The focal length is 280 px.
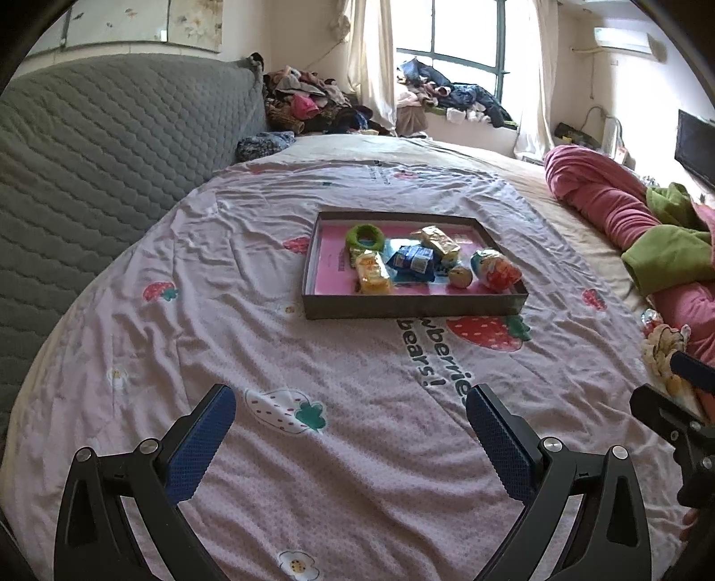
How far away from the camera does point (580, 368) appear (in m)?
0.255

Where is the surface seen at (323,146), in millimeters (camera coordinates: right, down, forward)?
(-141, -760, 1152)

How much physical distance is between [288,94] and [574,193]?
69.04 inches

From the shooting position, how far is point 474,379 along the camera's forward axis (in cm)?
26.1

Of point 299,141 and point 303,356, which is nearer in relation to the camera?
point 303,356

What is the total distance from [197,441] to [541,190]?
4.033 feet

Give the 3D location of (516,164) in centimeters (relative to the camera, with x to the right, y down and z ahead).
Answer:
(89.6, -77.7, 117.5)

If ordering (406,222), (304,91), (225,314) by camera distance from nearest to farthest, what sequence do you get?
(225,314) < (406,222) < (304,91)

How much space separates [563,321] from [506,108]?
3.510m

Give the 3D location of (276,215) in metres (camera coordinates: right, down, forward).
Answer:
(-0.157, -0.185, 0.529)

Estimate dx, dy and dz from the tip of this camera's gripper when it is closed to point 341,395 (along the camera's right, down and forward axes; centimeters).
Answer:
(-1.1, 4.9, 12.0)

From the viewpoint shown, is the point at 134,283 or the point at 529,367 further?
the point at 134,283

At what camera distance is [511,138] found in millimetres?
2240

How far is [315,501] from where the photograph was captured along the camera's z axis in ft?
0.568

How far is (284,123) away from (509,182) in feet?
4.397

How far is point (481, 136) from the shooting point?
2.281m

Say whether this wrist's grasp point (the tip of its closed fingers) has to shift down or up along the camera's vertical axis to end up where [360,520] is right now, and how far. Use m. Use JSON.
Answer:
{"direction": "down", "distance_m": 0.125}

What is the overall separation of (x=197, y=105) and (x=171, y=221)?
623 millimetres

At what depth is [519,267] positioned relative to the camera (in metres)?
0.423

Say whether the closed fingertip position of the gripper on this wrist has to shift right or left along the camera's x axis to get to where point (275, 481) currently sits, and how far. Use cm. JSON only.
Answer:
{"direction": "left", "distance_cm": 6.3}

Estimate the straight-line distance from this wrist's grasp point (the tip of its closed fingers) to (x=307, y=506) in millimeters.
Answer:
130

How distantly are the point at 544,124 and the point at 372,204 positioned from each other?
2.754 m

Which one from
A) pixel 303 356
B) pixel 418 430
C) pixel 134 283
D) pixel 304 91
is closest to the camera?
pixel 418 430

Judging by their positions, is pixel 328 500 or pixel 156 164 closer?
pixel 328 500

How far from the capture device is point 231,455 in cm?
19.7

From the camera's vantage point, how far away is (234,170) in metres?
0.767

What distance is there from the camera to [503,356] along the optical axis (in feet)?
0.933
